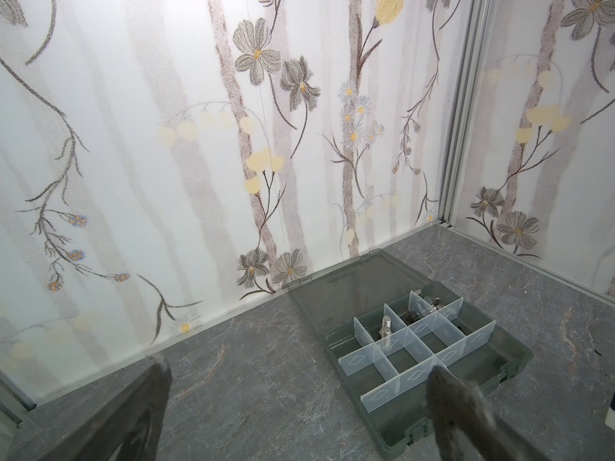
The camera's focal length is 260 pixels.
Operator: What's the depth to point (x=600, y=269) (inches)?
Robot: approximately 25.1 inches
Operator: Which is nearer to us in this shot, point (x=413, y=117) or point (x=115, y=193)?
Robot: point (x=115, y=193)
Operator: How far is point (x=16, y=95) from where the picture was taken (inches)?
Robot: approximately 13.5 inches
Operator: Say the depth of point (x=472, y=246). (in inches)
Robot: approximately 30.3 inches
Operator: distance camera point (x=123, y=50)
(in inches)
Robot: approximately 15.2 inches
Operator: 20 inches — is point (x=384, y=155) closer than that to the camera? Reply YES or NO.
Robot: NO
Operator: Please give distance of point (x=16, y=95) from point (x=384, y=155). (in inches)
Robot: approximately 29.4 inches
